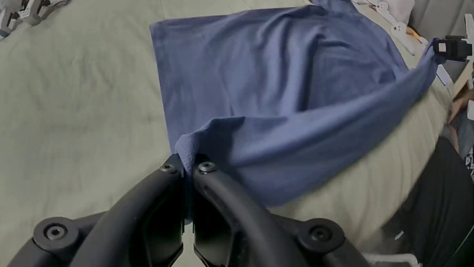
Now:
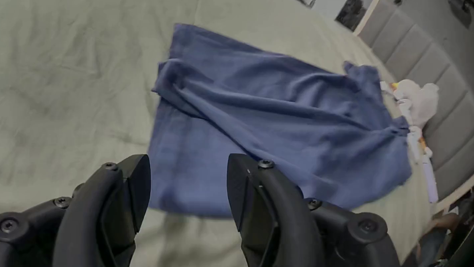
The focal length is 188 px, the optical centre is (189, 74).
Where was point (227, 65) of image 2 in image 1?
[201, 39]
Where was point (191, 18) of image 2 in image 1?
[160, 14]
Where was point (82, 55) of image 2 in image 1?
[92, 79]
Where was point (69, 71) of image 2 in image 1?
[89, 94]
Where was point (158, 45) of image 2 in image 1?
[143, 48]
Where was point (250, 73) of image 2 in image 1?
[221, 37]
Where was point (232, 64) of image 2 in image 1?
[205, 37]
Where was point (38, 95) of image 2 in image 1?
[74, 121]
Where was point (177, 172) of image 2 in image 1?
[191, 124]
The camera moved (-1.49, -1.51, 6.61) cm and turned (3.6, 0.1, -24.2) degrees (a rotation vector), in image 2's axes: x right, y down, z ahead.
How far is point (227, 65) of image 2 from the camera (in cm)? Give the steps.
In image 1: (201, 39)
Lens distortion: small
Without the rotation = (201, 39) rotated by (-3.6, -0.1, 24.2) degrees = (211, 59)
Parallax in x = 211 - 227 = -16 px
Pixels from centre = 211 - 189 = 22 px
Depth = (focal length · move right - pixels from centre · move ahead) / parallax = (188 · (-1.49) - 22 · 6.61) / (-16) = (-280.12 - 145.42) / (-16) = -425.54 / (-16) = 26.6 cm
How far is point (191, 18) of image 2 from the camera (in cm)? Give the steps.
In image 1: (160, 14)
Lens distortion: small
Without the rotation = (160, 14) rotated by (-3.6, -0.1, 24.2) degrees = (184, 20)
Parallax in x = 184 - 191 = -7 px, too small to triangulate
Depth ≈ 35.6 cm
